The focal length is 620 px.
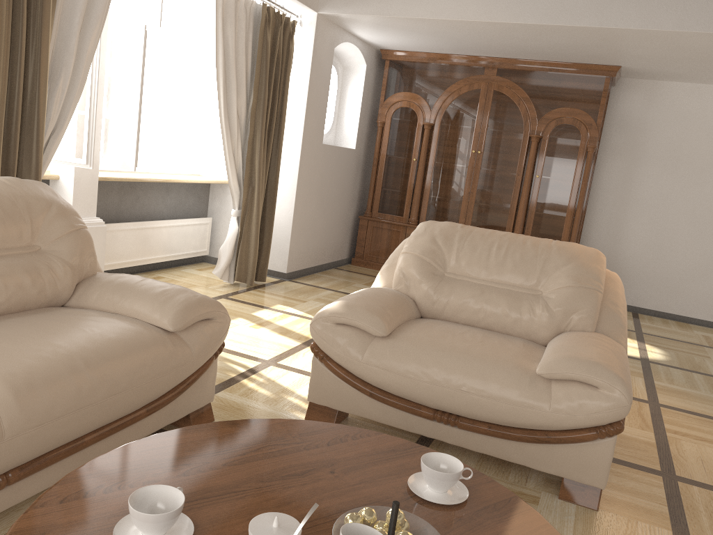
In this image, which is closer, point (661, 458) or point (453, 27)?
point (661, 458)

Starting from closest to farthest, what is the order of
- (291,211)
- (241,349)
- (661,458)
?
(661,458) → (241,349) → (291,211)

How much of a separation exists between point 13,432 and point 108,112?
304 centimetres

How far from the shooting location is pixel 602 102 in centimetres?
574

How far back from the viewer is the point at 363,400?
263cm

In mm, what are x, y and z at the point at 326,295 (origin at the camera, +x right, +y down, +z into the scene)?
(-248, 236, 5173)

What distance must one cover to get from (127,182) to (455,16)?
2.83m

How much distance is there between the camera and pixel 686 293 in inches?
242

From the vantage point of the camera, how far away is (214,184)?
5748mm

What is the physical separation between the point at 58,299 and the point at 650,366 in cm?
386

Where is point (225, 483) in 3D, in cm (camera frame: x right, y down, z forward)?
(-30, 49, 141)

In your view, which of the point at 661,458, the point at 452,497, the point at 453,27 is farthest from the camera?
the point at 453,27

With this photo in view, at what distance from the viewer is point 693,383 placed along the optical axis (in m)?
4.11

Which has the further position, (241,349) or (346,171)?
(346,171)

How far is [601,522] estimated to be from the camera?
223cm

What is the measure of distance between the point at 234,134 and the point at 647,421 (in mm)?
3393

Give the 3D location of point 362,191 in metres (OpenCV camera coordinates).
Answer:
(0.07, -0.85, 6.89)

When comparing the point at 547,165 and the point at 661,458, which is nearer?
the point at 661,458

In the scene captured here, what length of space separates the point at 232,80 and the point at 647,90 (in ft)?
13.5

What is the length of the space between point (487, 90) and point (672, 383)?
3.35m

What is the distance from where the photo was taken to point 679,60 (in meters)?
5.09

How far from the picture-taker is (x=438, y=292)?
295cm

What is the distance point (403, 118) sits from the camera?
255 inches
